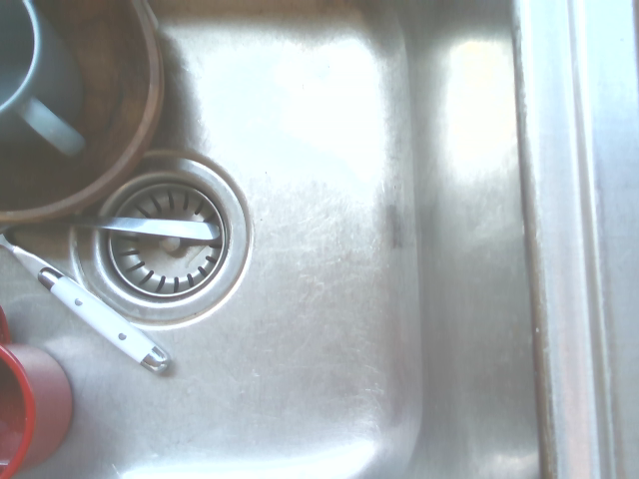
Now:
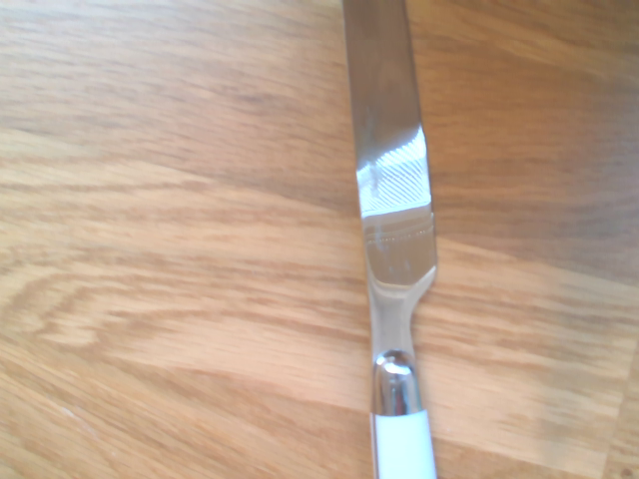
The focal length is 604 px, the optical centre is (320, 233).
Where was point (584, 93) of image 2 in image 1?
out of view
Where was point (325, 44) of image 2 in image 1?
out of view
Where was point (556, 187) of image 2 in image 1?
out of view
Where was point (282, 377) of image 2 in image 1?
out of view
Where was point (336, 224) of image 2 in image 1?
out of view
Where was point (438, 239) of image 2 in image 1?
out of view
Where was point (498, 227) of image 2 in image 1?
out of view
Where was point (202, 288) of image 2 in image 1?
out of view
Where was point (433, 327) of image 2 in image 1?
out of view
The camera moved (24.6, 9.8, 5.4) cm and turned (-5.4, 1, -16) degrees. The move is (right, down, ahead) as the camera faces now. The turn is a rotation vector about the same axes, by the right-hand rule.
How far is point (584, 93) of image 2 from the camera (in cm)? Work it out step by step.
Same point in image 1: out of view, so can't triangulate
Depth by eye ≈ 14.4 cm
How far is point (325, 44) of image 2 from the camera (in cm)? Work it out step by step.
Same point in image 1: out of view, so can't triangulate
Depth by eye ≈ 14.4 cm
